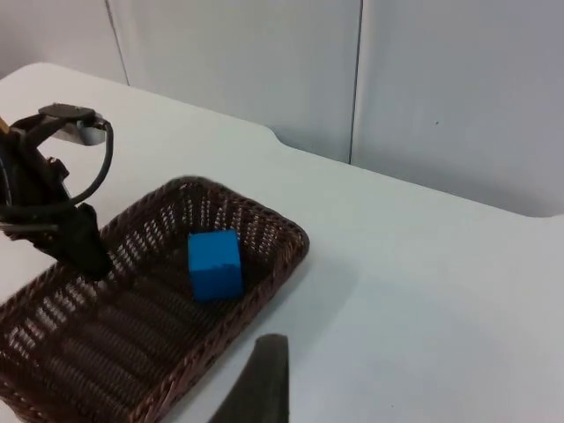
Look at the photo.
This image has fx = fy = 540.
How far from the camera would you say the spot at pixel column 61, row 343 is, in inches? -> 20.6
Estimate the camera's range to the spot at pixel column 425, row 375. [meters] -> 0.505
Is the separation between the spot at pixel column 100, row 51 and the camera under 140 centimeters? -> yes
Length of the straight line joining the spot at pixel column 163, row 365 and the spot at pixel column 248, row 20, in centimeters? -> 44.1
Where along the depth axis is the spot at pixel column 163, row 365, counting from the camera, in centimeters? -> 50.5
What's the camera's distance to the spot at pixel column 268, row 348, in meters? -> 0.106
